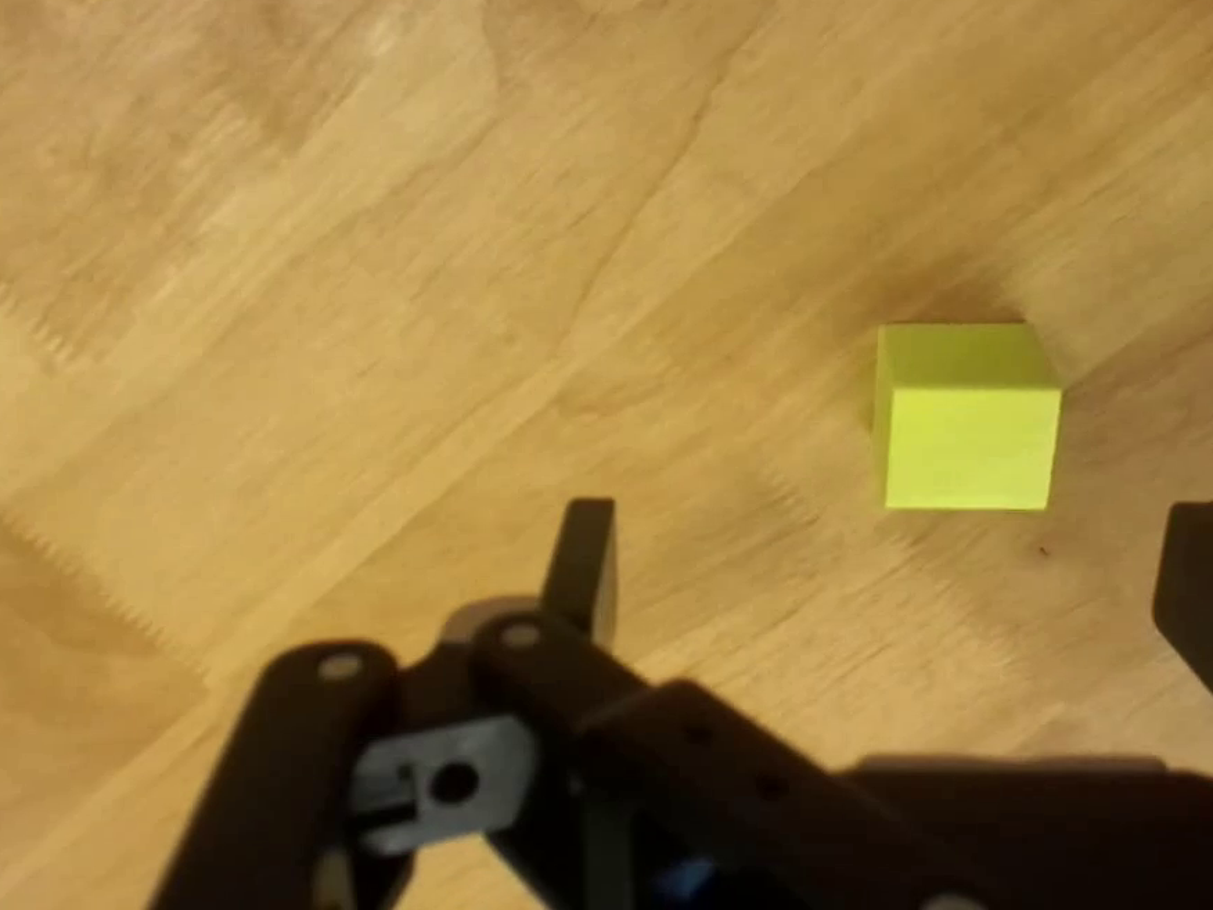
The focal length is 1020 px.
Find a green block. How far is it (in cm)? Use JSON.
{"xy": [963, 374], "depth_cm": 21.0}
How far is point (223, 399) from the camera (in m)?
0.244
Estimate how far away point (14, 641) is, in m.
0.275
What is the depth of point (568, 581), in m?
0.130
